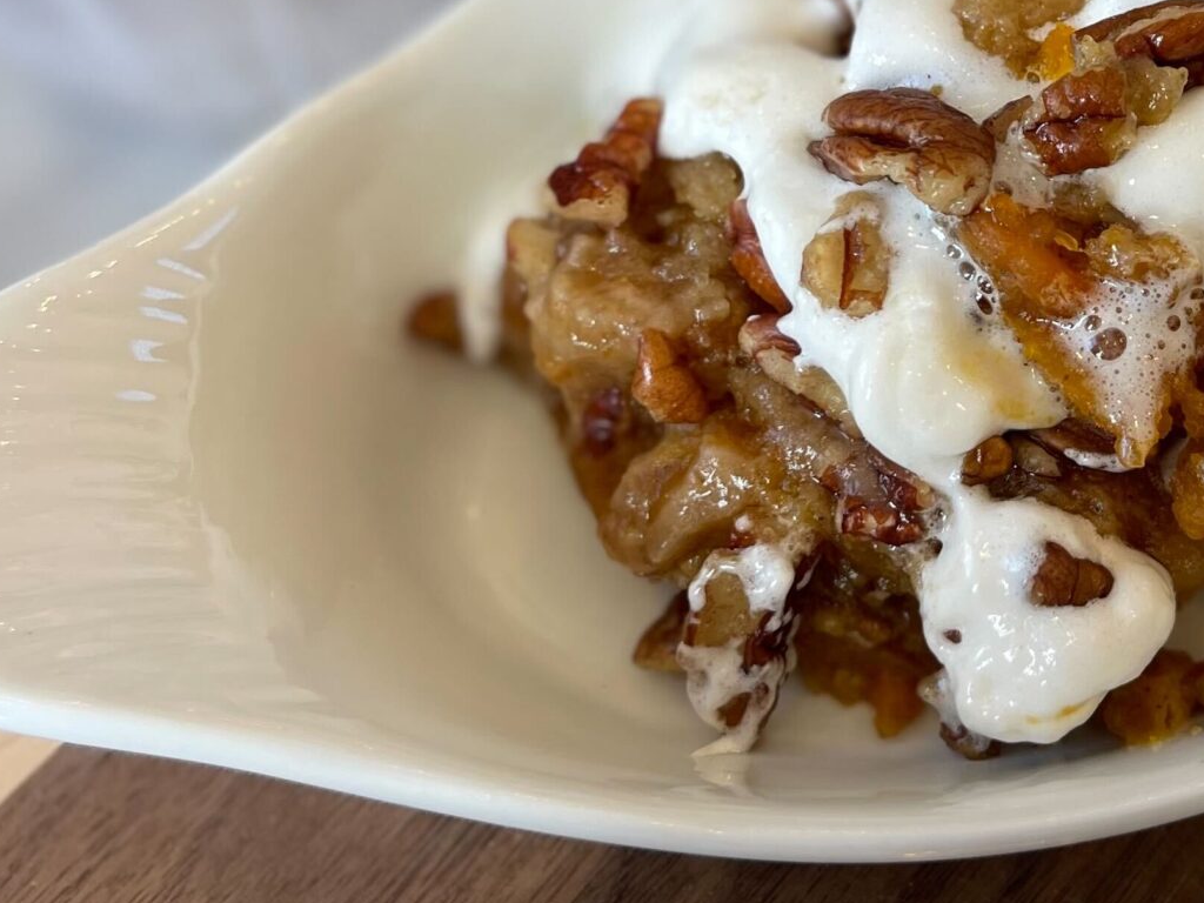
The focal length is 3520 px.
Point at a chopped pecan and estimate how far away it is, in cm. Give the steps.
Pixel: (738, 640)
Edge pixels: (723, 746), (754, 549)
Apparent size = sqrt((754 - 723)**2 + (746 - 549)**2) = 199 px
Real size ~ 1.7 cm
Depth = focal length * real size / apparent size = 3520 * 1.7 / 199 = 30.1 cm
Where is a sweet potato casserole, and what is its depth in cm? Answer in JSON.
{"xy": [1045, 279], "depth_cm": 29.9}
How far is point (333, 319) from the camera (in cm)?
32.4
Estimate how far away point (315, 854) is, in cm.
31.7
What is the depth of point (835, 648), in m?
0.314
